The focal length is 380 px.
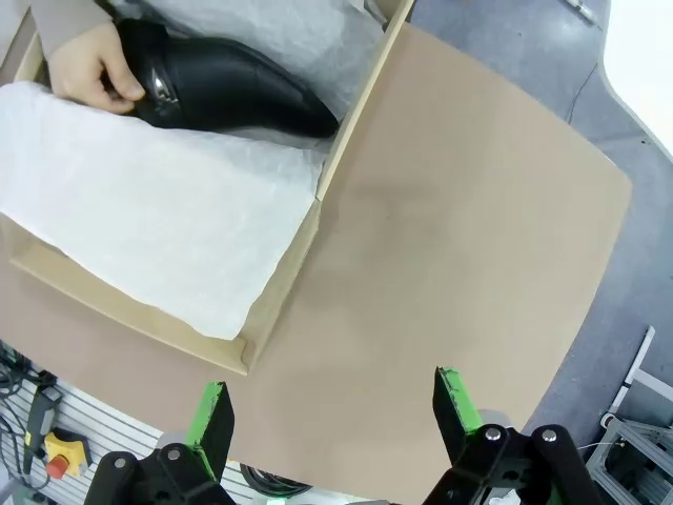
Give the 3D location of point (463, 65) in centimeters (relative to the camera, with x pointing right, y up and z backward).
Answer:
(15.2, 23.7, -39.6)

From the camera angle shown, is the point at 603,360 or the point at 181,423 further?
the point at 603,360

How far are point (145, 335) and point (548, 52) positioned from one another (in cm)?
167.3

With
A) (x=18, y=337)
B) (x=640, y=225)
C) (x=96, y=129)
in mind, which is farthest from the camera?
(x=640, y=225)

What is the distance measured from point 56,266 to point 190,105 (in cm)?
26.9

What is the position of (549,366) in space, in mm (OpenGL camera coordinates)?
(305, -145, -474)

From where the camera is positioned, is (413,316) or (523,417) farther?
(523,417)

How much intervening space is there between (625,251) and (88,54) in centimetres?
191.8

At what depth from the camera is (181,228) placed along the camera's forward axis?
1.006 feet

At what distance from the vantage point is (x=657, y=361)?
1530mm

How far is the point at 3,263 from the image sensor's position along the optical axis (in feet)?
1.280

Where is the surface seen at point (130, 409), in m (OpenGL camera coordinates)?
(-0.278, -0.196, -0.442)

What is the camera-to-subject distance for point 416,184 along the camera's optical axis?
16.39 inches

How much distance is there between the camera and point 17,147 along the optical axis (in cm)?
26.2

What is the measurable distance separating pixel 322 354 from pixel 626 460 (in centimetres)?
193.2

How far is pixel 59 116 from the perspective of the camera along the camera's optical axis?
26.2 centimetres

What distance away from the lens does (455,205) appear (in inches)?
16.69

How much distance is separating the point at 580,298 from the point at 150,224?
53.3 centimetres

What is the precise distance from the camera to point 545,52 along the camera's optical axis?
4.034 ft

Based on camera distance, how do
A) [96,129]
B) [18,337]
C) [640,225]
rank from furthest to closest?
[640,225]
[18,337]
[96,129]

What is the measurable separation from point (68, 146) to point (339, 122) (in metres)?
0.257

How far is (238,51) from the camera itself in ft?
0.972

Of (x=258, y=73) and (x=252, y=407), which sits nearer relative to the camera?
(x=258, y=73)
